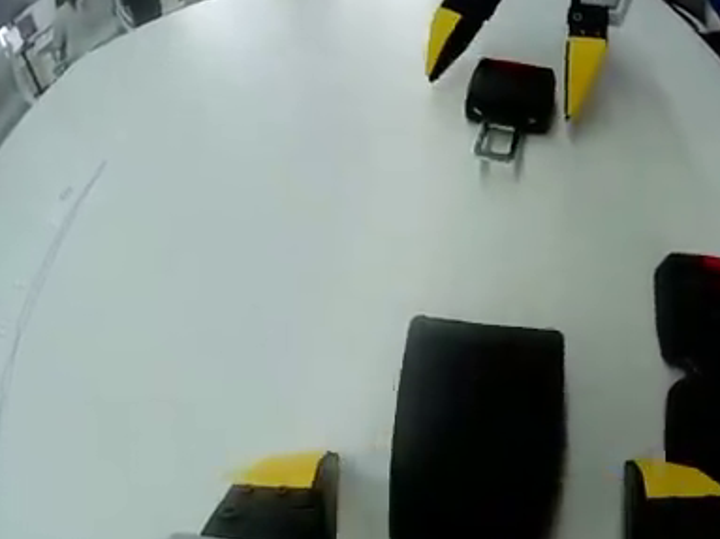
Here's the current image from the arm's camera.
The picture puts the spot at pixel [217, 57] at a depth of thirty-five centimetres.
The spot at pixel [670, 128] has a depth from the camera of twenty centimetres.
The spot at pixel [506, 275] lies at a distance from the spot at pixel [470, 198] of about five centimetres.
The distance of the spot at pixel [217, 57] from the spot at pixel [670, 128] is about forty-one centimetres.
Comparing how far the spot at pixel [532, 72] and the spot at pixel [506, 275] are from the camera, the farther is the spot at pixel [532, 72].
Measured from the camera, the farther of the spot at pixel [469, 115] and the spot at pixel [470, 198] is the spot at pixel [469, 115].
